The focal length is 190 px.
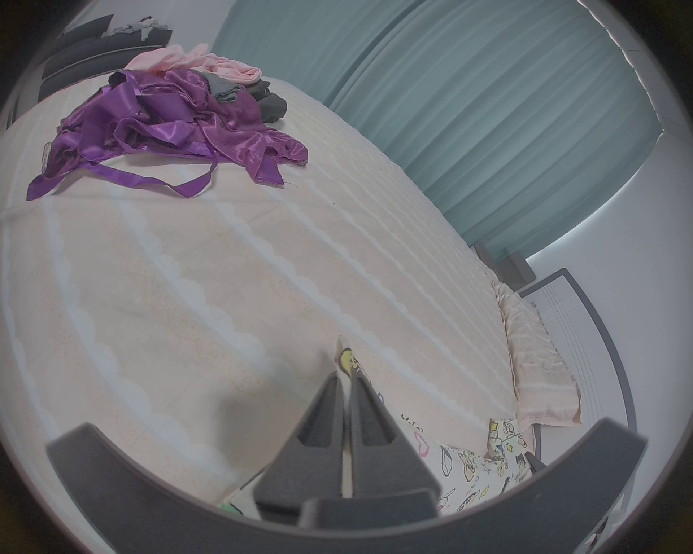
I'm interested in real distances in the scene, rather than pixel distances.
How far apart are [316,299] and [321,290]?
0.040 ft

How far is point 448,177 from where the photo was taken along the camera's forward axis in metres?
1.01

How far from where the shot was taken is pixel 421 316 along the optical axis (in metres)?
0.27

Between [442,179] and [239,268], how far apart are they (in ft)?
4.25

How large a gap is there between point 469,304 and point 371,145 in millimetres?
795

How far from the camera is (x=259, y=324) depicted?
5.24 inches

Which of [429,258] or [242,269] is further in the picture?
[429,258]

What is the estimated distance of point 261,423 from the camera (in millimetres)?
97

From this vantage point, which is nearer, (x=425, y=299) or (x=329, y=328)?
(x=329, y=328)

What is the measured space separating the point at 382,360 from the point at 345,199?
0.26m

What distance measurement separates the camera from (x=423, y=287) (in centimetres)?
31.9

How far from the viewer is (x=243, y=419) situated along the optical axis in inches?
3.66

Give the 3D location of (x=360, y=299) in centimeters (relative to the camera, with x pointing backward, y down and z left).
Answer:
(-21.1, 2.6, -1.7)

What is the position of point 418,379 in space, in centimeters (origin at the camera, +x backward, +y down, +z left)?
(-19.9, 12.3, -8.8)

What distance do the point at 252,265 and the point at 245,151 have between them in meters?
0.17

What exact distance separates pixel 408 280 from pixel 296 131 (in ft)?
1.38

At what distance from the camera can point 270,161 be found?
0.23 metres

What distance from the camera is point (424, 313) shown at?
0.28 metres

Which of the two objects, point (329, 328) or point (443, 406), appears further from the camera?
point (443, 406)

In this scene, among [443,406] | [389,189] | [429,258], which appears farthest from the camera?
[389,189]

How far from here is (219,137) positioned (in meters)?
0.18

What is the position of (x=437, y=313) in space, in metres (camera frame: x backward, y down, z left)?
(-0.303, 0.065, -0.162)

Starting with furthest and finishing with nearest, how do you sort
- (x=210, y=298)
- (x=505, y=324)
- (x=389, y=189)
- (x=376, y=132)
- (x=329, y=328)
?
(x=376, y=132)
(x=505, y=324)
(x=389, y=189)
(x=329, y=328)
(x=210, y=298)
